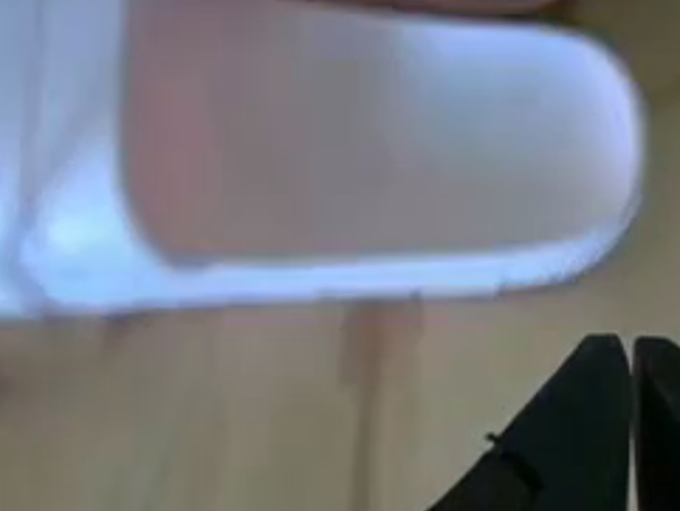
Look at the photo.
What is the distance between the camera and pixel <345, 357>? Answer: 26.9 centimetres.
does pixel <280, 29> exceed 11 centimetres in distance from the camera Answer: Yes.
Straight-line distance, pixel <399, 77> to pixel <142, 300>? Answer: 9.5 centimetres.
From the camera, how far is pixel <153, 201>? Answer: 24.6 centimetres.
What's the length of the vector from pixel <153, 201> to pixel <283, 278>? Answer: 3.9 centimetres.
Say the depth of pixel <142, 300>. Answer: 26.8 centimetres.
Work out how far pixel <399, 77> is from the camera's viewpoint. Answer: 27.1 centimetres.
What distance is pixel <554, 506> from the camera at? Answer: 6.4 centimetres.
